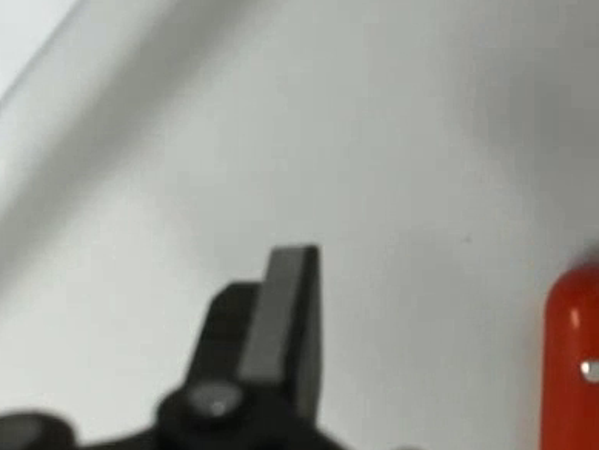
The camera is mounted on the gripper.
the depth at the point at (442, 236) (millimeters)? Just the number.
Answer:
203
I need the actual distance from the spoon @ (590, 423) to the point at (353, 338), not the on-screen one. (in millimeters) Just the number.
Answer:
46
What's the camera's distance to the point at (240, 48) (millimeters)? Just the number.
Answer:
198
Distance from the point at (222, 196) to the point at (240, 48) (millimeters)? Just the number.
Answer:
28
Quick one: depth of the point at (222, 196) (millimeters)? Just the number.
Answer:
207
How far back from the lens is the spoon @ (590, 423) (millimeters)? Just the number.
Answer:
203
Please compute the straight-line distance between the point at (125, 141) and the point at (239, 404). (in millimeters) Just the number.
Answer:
101
